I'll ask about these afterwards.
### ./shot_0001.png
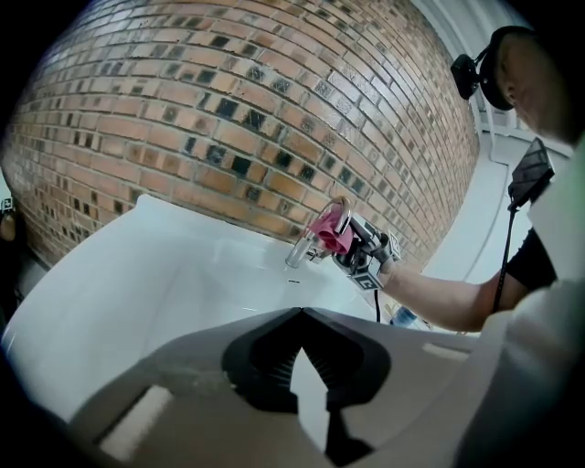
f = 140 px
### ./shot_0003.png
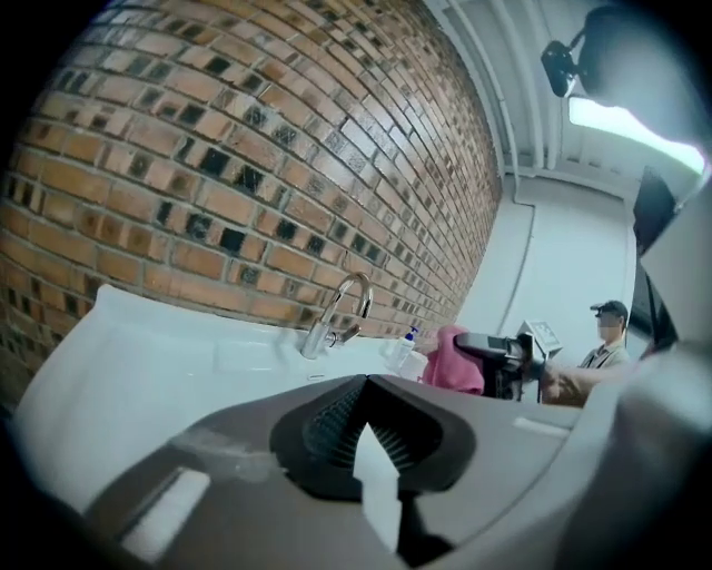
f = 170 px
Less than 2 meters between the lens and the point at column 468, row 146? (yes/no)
yes
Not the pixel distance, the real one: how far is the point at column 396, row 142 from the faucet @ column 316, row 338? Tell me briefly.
They're about 0.620 meters apart.
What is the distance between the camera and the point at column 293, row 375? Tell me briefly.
Maybe 0.340 meters.
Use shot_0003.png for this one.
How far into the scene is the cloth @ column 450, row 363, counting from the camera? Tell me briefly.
Roughly 0.210 meters from the viewpoint.
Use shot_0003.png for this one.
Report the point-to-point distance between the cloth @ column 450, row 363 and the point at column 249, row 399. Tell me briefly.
Best guess: 0.340 meters.
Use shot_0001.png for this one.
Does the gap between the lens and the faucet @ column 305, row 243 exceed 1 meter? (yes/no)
no
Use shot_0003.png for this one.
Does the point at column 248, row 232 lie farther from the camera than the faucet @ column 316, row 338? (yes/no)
no
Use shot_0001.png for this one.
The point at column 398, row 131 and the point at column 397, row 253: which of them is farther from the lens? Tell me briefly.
It's the point at column 398, row 131.
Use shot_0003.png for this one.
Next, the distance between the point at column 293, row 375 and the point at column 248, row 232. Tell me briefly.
Looks like 0.326 meters.
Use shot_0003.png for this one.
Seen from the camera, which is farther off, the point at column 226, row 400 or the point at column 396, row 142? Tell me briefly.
The farther one is the point at column 396, row 142.
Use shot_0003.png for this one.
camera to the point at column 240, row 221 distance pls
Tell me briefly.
Roughly 0.280 meters from the viewpoint.
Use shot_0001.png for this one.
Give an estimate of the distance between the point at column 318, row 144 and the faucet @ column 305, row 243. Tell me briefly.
About 0.295 meters.
